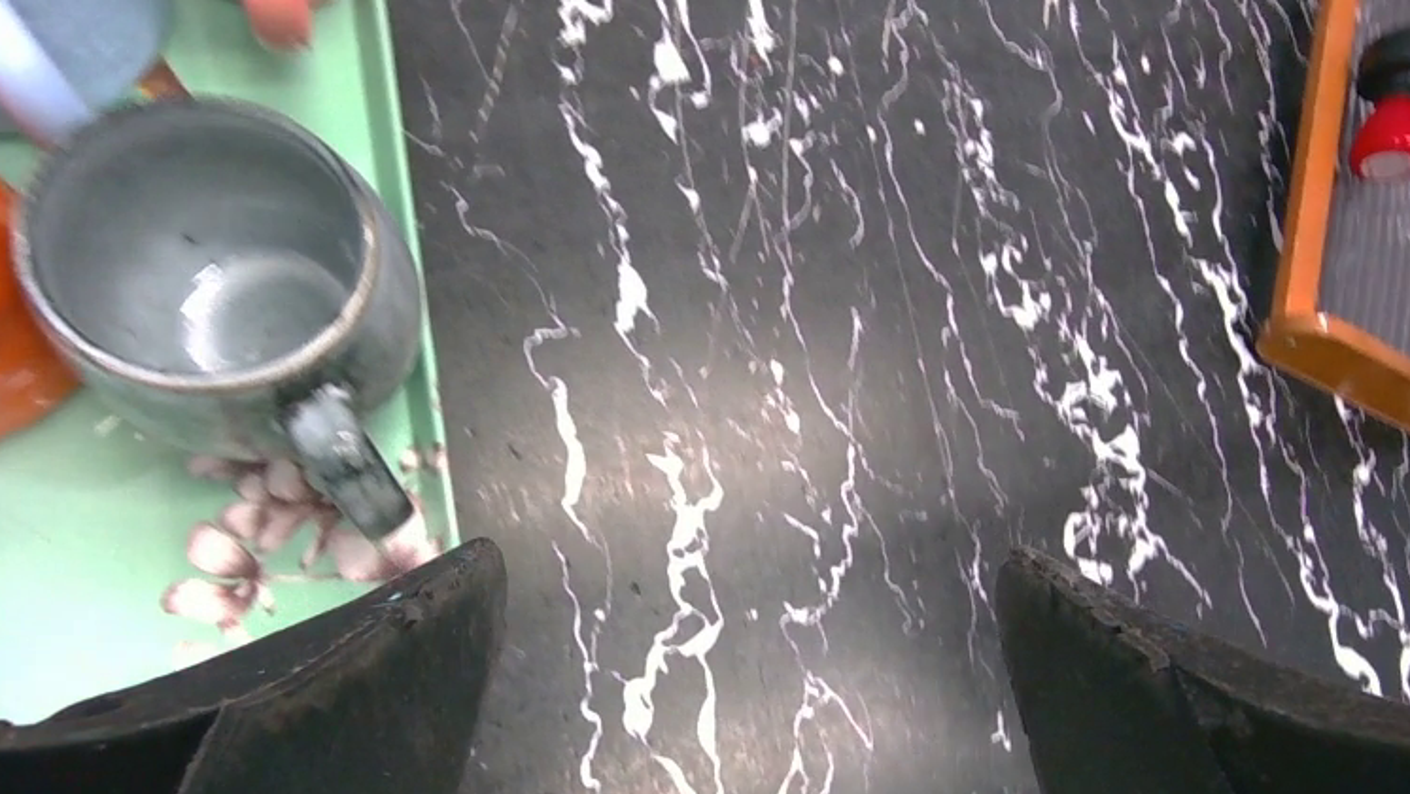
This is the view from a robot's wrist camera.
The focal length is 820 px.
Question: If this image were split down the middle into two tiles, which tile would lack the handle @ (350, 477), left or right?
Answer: right

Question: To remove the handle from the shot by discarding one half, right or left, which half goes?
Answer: left

